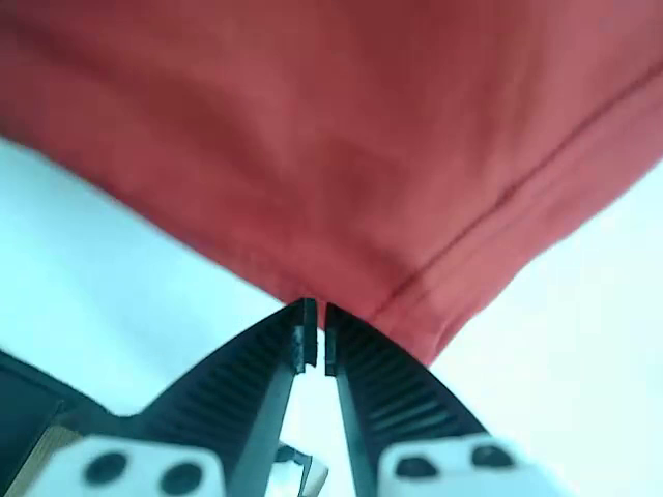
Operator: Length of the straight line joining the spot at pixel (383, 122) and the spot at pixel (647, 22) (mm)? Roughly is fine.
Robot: ~67 millimetres
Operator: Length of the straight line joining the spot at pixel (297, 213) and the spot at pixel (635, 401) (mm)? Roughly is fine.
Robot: ~165 millimetres
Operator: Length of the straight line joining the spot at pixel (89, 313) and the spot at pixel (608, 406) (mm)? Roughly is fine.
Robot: ~229 millimetres
